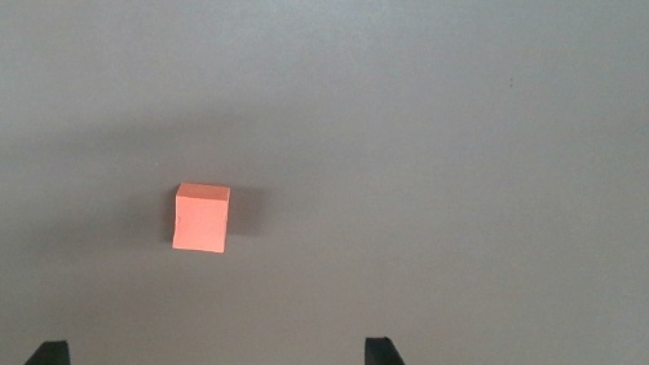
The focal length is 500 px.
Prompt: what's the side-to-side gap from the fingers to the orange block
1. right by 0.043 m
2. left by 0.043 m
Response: 2.

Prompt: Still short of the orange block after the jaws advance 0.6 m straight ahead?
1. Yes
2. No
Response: 2.

